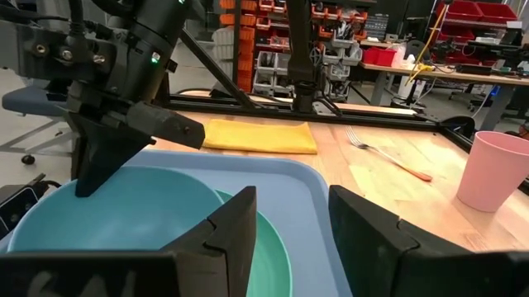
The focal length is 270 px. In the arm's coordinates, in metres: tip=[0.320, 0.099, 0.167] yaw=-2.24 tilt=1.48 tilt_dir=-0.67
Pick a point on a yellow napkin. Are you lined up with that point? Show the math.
Yellow napkin: pixel (230, 135)
Spot straight below the gripper: below the image
Error right in the image ≈ -0.075 m
Error up in the image ≈ 0.411 m
Image right, in the arm's axes = (cos(yaw), sin(yaw)) = (cos(-2.24), sin(-2.24)) = (-0.620, -0.784)
Image up, in the arm's axes = (-sin(yaw), cos(yaw)) = (0.784, -0.620)
Move = error right × image right + error up × image up = -0.075 × (-0.620, -0.784) + 0.411 × (0.784, -0.620) = (0.369, -0.196) m
New position = tip + move = (0.320, 0.099) + (0.369, -0.196) = (0.689, -0.097) m
Length of the move = √(0.369² + (-0.196)²) = 0.418 m
Lined up (within 0.02 m)? 0.418 ≥ 0.02, so no
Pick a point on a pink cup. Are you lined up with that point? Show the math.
Pink cup: pixel (497, 169)
Spot straight below the gripper: below the image
Error right in the image ≈ 0.323 m
Error up in the image ≈ 0.235 m
Image right, in the arm's axes = (cos(yaw), sin(yaw)) = (cos(-2.24), sin(-2.24)) = (-0.620, -0.784)
Image up, in the arm's axes = (-sin(yaw), cos(yaw)) = (0.784, -0.620)
Move = error right × image right + error up × image up = 0.323 × (-0.620, -0.784) + 0.235 × (0.784, -0.620) = (-0.016, -0.399) m
New position = tip + move = (0.320, 0.099) + (-0.016, -0.399) = (0.304, -0.300) m
Length of the move = √((-0.016)² + (-0.399)²) = 0.399 m
Lined up (within 0.02 m)? 0.399 ≥ 0.02, so no
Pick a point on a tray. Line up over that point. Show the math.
Tray: pixel (293, 190)
Spot straight below the gripper: below the image
Error right in the image ≈ 0.039 m
Error up in the image ≈ 0.252 m
Image right, in the arm's axes = (cos(yaw), sin(yaw)) = (cos(-2.24), sin(-2.24)) = (-0.620, -0.784)
Image up, in the arm's axes = (-sin(yaw), cos(yaw)) = (0.784, -0.620)
Move = error right × image right + error up × image up = 0.039 × (-0.620, -0.784) + 0.252 × (0.784, -0.620) = (0.173, -0.187) m
New position = tip + move = (0.320, 0.099) + (0.173, -0.187) = (0.493, -0.088) m
Length of the move = √(0.173² + (-0.187)²) = 0.255 m
Lined up to begin with (within 0.02 m)? 0.255 ≥ 0.02, so no
